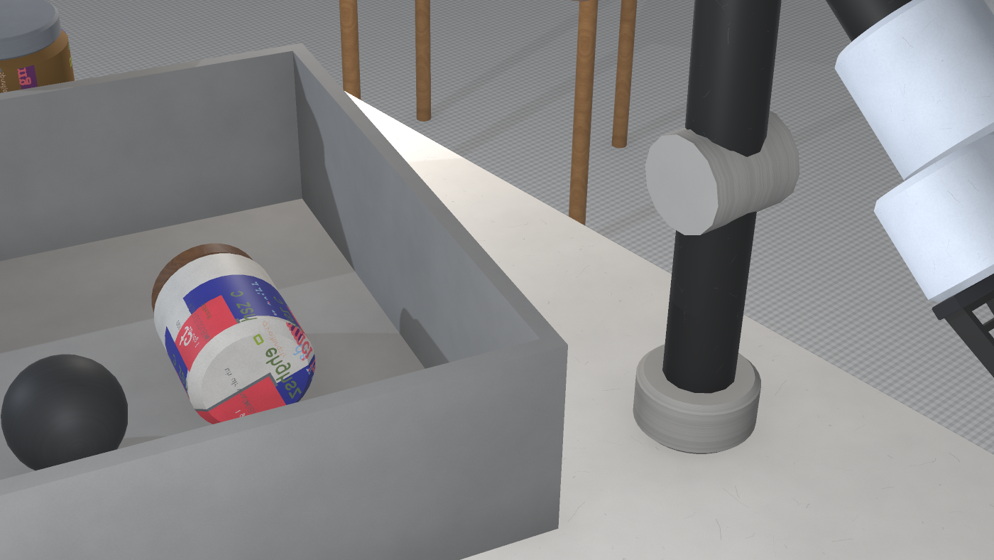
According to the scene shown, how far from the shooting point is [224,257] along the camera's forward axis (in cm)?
85.1

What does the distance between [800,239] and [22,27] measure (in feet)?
5.50

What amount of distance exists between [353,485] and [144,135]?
39.0 cm

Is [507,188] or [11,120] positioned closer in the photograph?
[11,120]

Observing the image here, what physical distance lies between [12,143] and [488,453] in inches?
16.64

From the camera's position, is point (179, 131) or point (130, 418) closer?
point (130, 418)

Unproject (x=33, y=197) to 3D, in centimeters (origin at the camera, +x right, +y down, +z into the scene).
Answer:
(-31.1, -5.6, 96.9)

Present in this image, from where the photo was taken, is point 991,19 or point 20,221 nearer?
point 991,19

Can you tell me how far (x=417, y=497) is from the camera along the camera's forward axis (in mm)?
715

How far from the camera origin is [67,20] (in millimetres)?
3131

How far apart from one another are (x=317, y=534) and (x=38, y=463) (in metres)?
0.17

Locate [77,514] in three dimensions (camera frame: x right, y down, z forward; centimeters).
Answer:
(-18.3, 10.2, 63.0)

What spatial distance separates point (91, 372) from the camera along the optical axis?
77.5 cm

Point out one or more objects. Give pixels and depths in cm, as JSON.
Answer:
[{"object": "jar", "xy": [230, 334], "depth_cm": 79.2}]

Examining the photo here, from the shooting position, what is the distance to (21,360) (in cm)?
88.6

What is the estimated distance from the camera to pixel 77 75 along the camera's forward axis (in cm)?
289.7

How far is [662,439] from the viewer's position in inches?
32.47

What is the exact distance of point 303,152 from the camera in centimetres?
103.0
